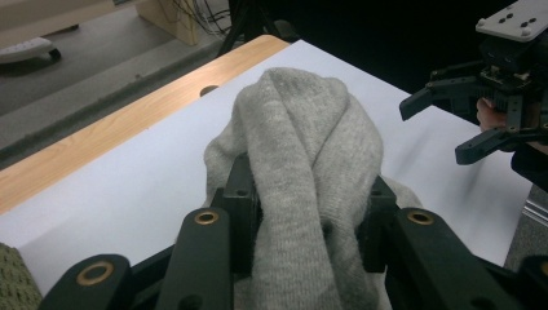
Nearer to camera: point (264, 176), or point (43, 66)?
point (264, 176)
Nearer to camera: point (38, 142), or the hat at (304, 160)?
the hat at (304, 160)
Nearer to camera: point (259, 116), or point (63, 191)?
point (259, 116)
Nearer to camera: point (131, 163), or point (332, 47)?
point (131, 163)
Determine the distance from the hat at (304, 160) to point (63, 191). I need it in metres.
about 0.420 metres
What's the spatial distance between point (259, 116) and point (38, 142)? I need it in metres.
about 1.564 metres
